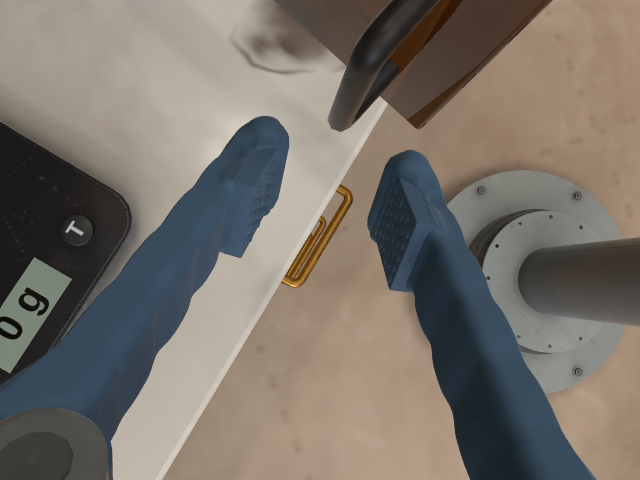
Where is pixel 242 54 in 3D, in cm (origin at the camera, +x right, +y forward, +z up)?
(-4.9, 32.5, 11.8)

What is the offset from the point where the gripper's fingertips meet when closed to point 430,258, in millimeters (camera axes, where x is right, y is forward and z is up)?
(27, -36, -26)

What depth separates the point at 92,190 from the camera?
29.2 centimetres

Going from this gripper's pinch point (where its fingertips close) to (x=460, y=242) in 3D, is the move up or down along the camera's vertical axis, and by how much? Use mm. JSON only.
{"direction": "down", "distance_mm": 22}

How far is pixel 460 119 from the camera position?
1.287m

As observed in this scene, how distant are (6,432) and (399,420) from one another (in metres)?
1.239

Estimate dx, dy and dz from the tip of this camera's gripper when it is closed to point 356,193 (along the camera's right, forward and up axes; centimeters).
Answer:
(8.5, 107.0, 9.2)

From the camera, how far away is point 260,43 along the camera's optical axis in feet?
1.070

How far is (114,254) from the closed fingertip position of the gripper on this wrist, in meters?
0.171

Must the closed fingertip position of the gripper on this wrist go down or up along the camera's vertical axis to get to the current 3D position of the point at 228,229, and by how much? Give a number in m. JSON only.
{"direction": "down", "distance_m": 0.018}

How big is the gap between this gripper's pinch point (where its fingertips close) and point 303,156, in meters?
0.153

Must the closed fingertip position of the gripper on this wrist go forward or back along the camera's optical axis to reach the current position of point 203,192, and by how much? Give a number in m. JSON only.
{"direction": "back", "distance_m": 0.044}

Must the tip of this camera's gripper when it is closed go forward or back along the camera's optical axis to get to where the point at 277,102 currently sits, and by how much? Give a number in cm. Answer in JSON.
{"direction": "forward", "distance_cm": 14.9}

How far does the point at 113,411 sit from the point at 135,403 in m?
0.236

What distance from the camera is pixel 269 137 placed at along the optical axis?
156 mm

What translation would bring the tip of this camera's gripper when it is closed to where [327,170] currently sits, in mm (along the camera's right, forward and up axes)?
(1, 149, 23)

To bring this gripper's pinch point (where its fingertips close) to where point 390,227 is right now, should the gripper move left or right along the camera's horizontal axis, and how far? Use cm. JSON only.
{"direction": "right", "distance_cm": 1.8}

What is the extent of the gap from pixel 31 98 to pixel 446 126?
110.8 cm

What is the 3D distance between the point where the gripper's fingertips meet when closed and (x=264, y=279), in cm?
15.2

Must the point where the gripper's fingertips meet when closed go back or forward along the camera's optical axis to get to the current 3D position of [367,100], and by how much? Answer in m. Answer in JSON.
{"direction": "forward", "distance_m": 0.032}
